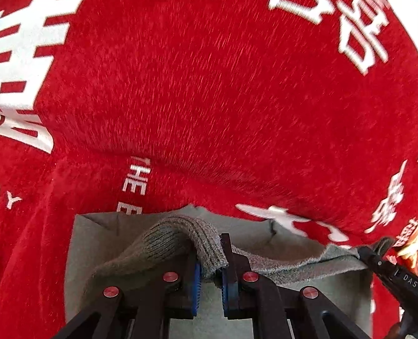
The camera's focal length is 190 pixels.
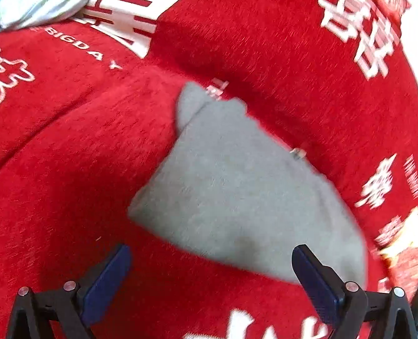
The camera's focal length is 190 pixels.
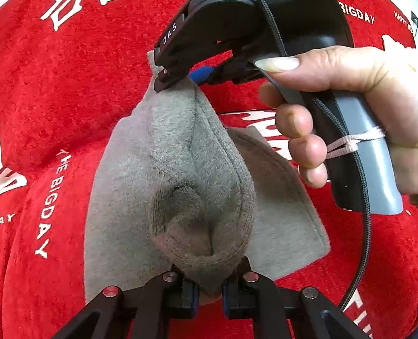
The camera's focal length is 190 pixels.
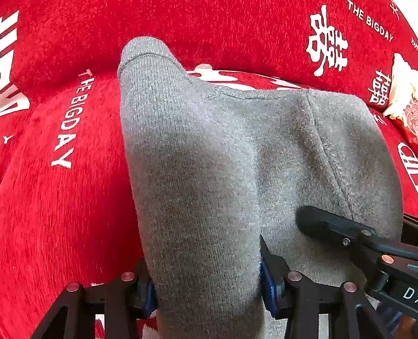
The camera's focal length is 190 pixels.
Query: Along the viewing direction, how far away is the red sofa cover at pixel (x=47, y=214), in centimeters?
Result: 14.1
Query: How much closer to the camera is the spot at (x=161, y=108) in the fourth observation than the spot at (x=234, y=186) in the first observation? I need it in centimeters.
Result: 19.0
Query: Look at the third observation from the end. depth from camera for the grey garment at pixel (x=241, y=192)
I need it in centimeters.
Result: 19.0
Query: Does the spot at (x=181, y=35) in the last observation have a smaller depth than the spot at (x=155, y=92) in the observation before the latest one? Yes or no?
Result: No
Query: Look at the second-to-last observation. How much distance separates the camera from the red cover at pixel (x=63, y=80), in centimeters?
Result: 25.0
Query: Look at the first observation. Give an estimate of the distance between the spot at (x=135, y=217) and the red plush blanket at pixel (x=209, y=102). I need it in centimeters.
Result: 15.5
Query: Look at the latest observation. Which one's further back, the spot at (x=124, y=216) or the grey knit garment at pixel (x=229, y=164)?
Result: spot at (x=124, y=216)
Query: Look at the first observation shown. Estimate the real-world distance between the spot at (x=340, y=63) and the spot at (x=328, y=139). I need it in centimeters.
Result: 11.5
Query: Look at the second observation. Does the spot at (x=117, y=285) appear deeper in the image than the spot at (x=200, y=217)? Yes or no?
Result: No
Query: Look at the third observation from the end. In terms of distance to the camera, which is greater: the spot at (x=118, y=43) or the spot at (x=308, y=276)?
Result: spot at (x=118, y=43)
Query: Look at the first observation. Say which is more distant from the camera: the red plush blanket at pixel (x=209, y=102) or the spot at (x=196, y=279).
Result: red plush blanket at pixel (x=209, y=102)
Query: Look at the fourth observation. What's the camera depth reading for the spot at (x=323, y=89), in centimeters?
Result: 44.7
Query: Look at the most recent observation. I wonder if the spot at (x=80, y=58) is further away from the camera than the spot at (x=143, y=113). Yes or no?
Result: Yes
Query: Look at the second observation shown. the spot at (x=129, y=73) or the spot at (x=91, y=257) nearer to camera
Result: spot at (x=91, y=257)
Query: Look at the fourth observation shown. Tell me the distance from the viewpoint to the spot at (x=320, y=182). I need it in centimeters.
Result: 11.8
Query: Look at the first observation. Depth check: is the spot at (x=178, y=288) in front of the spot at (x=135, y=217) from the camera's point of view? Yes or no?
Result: Yes
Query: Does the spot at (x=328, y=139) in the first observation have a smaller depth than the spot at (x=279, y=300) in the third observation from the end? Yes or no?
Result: No
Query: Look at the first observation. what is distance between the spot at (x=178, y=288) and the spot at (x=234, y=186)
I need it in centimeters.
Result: 21.9
